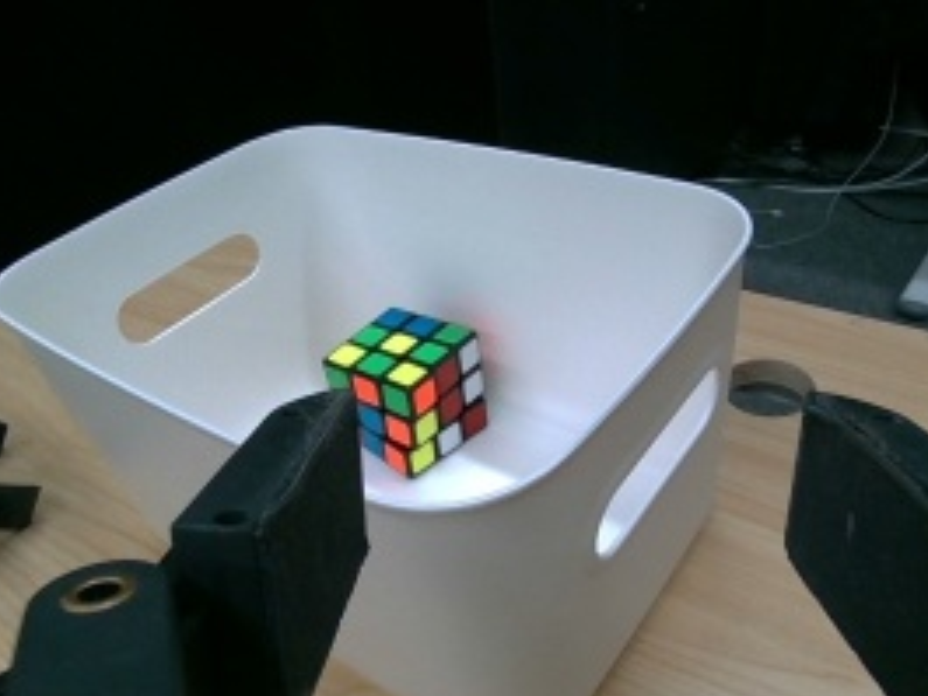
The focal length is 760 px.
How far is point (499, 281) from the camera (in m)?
0.37
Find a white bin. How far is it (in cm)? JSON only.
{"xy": [565, 253], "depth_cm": 33.8}
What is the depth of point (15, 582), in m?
0.38
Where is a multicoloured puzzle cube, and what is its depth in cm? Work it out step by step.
Position in the image: (407, 361)
Edges: (369, 322), (459, 443)
Apparent size = √((459 − 369)² + (443 − 322)²) = 151 px
Real size ≈ 7.7 cm
Depth = focal length × real size ÷ apparent size = 760 × 7.7 ÷ 151 = 38.8 cm
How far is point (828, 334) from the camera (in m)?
0.45
